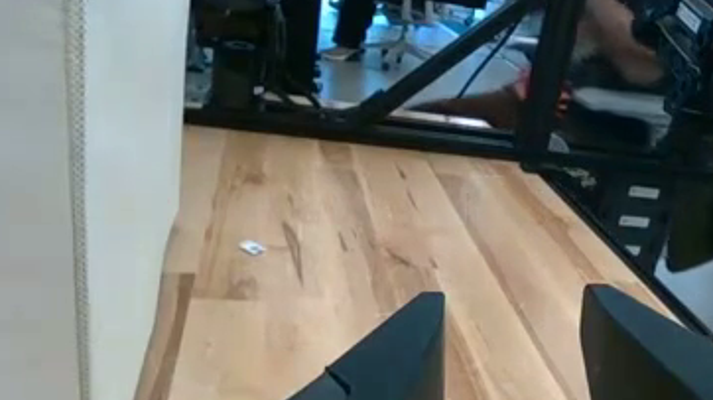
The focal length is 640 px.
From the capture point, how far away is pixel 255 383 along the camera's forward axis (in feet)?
1.198

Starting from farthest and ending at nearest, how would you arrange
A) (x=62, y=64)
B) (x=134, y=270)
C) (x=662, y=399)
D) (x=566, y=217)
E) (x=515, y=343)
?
1. (x=566, y=217)
2. (x=515, y=343)
3. (x=134, y=270)
4. (x=62, y=64)
5. (x=662, y=399)

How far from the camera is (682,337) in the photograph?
0.078 metres

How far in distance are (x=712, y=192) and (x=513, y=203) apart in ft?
1.405

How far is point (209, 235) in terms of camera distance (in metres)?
0.513

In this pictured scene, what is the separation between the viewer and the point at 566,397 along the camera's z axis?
0.385 metres

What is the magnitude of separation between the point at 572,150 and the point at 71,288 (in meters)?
0.747

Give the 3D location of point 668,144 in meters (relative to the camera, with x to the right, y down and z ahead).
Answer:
(0.462, -0.082, 0.889)

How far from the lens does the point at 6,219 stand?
0.202m

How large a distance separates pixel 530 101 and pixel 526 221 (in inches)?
8.63

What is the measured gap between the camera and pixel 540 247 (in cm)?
58.6

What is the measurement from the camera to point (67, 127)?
192 mm

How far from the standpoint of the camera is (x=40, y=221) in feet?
0.667

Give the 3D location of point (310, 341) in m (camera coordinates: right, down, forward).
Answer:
(-0.027, 0.089, 0.406)

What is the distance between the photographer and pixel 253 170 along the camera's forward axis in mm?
652

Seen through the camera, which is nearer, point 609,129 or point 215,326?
point 215,326

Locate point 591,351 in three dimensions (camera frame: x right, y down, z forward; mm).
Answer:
(36, 23, 94)

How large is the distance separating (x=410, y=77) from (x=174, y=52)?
497 mm

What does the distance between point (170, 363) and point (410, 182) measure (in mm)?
378

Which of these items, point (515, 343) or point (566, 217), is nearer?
point (515, 343)

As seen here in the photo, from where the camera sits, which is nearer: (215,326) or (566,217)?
(215,326)

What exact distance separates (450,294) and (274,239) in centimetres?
14.7

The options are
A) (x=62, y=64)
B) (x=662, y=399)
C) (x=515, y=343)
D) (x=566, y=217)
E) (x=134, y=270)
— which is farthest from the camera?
(x=566, y=217)
